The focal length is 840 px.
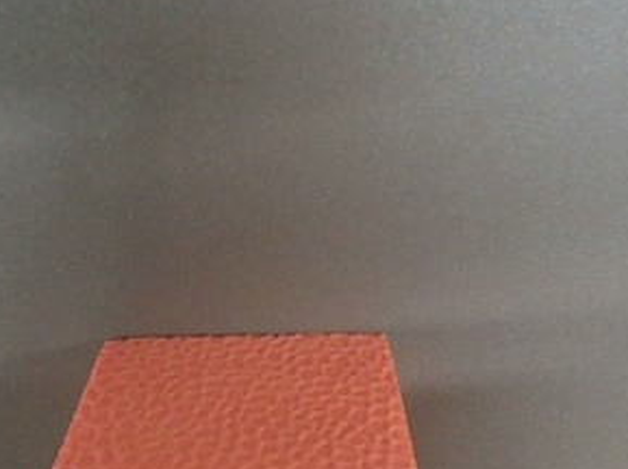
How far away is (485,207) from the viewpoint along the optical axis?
17.4 centimetres

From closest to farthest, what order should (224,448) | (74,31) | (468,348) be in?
(224,448), (74,31), (468,348)

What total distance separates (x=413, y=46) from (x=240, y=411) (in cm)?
7.7

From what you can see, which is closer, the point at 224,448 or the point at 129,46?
the point at 224,448

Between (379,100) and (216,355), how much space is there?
0.061m

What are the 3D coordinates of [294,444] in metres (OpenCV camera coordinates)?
(-0.003, 0.035, 0.141)

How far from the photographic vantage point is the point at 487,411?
0.189 metres

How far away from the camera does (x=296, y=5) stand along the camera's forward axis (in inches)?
6.35

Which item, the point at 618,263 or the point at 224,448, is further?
the point at 618,263

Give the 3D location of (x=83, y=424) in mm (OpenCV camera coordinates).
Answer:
(-41, 34, 147)

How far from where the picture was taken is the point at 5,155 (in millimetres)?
168

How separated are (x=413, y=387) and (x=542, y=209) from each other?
1.89 inches

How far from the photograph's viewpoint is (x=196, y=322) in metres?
0.181

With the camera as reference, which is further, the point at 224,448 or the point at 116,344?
the point at 116,344

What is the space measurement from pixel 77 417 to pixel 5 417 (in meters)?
0.046

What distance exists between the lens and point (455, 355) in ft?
0.604

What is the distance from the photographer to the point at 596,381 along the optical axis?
7.36 inches

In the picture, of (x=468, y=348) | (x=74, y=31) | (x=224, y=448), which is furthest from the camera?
(x=468, y=348)

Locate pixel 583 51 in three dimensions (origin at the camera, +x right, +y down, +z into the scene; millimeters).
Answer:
(52, -36, 165)

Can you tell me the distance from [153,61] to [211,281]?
47 millimetres

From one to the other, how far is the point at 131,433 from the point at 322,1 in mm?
87

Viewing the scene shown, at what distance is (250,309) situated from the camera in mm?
180

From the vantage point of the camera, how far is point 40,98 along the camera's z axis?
0.165 meters
